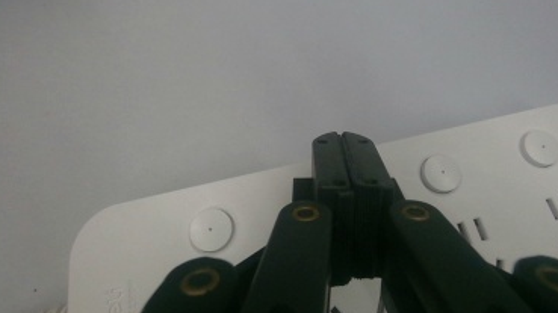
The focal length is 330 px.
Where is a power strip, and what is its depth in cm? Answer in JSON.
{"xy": [519, 173], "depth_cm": 12.3}
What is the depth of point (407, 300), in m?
0.063
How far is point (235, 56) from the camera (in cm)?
17.5
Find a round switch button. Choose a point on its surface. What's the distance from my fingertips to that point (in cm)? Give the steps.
Where the fingertips would meet: pixel (329, 158), depth: about 11.2 cm
Round switch button: pixel (440, 173), depth: about 12.0 cm
Ahead = object depth - fingertip depth = 12.0 - 11.2 = 0.8 cm
Right of the fingertips: about 4.2 cm
Down from the fingertips: about 0.6 cm
Total distance = sqrt(ahead^2 + right^2 + down^2) = sqrt(0.8^2 + 4.2^2 + 0.6^2) = 4.3 cm
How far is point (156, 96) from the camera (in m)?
0.165
